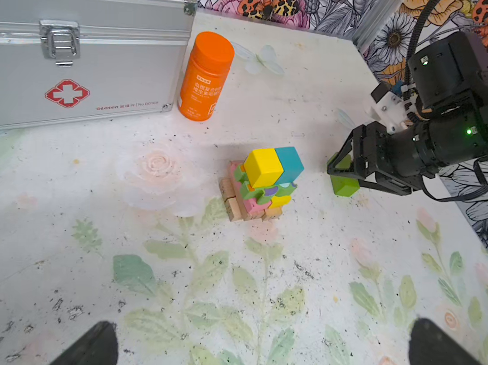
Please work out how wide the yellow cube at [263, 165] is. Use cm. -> Looks like 4.0 cm.
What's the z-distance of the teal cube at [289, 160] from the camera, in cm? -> 35.1 cm or so.
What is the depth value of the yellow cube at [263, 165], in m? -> Depth: 0.329 m.
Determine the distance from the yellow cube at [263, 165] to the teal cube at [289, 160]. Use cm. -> Somewhere around 3.9 cm.
